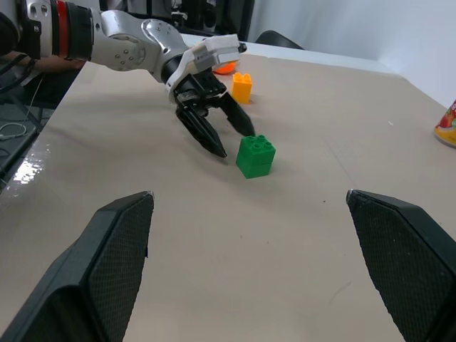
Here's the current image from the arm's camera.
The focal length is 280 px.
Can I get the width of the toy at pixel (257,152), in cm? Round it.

4 centimeters

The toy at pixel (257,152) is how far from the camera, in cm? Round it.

31 centimeters

